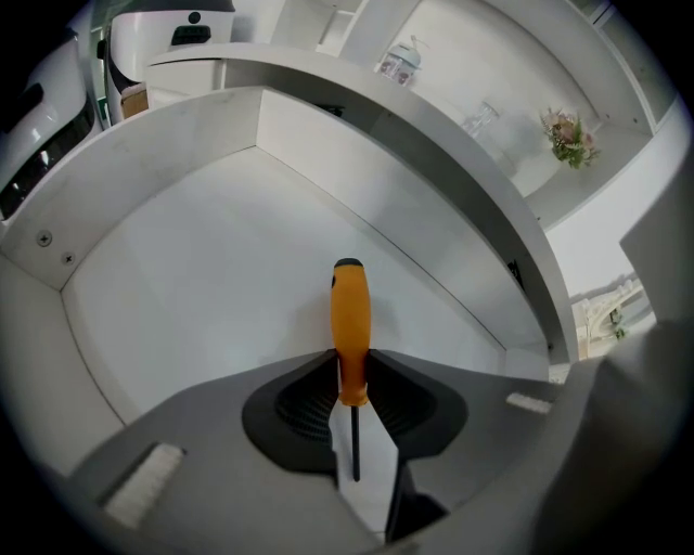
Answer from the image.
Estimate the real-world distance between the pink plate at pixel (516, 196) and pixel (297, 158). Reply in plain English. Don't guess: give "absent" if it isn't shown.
absent
